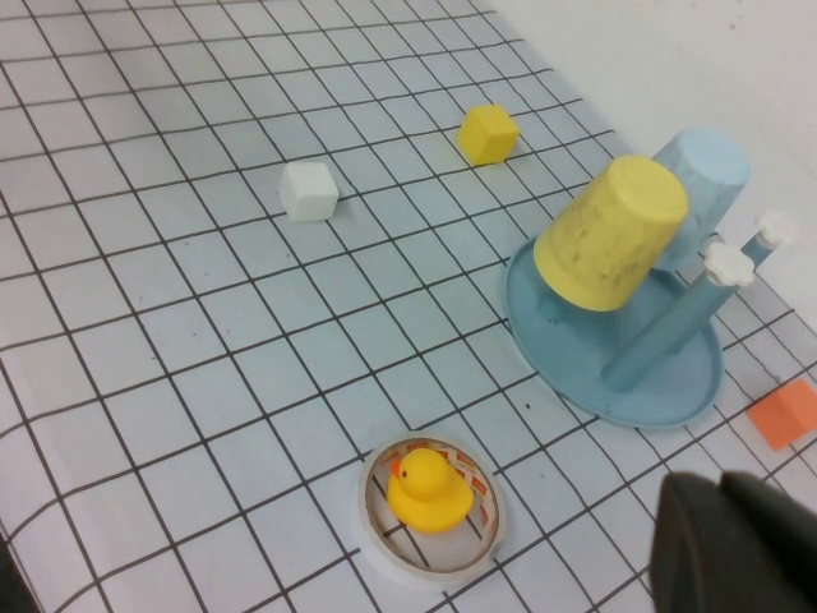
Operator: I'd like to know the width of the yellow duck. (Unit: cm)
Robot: 5.0 cm
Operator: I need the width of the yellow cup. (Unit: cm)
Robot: 6.4 cm
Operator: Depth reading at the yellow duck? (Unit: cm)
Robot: 43.0 cm
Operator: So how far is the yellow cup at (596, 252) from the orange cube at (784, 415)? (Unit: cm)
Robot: 21.1 cm
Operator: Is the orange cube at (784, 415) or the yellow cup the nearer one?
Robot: the yellow cup
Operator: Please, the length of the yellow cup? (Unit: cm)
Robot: 10.1 cm
